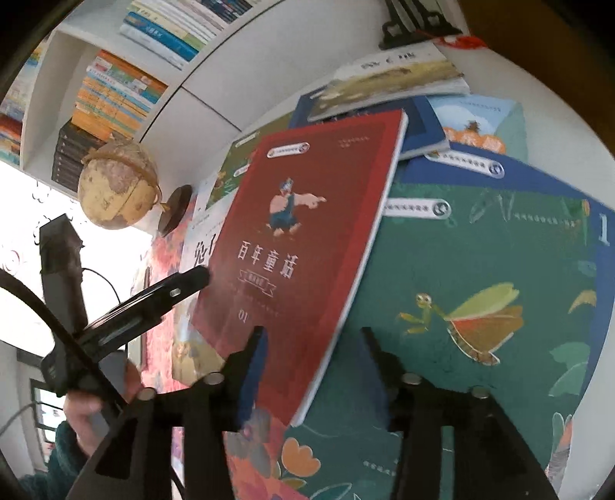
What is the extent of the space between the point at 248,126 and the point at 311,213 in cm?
37.7

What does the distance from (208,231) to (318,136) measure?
6.78 inches

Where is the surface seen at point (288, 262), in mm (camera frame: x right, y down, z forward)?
(-15, -7, 163)

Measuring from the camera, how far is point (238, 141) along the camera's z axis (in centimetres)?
35.3

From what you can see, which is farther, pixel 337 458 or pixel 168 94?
pixel 168 94

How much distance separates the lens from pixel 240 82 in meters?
0.313

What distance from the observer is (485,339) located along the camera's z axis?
8.8 centimetres

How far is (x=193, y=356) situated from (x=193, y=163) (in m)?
0.444

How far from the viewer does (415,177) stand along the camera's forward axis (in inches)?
5.27

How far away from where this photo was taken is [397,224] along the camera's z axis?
12.9 cm

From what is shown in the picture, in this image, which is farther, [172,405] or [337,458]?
[337,458]

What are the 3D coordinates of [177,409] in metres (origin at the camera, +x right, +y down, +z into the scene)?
(-0.048, 0.049, 0.065)

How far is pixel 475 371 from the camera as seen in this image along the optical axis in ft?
0.284

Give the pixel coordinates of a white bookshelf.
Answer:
(59, 83)

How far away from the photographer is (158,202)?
413 millimetres

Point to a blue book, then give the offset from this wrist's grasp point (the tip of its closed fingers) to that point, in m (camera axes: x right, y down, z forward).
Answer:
[419, 127], offset (0.076, -0.139, 0.003)

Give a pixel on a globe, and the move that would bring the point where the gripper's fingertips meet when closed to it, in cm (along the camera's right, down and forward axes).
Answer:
(117, 187), offset (-33.7, -18.5, 16.1)

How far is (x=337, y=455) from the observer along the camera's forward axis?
0.367 ft

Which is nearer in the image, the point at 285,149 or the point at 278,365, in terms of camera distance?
the point at 278,365

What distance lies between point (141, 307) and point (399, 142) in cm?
19.8

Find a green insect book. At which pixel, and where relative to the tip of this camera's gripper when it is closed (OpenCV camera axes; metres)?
(481,308), offset (0.082, -0.019, -0.036)
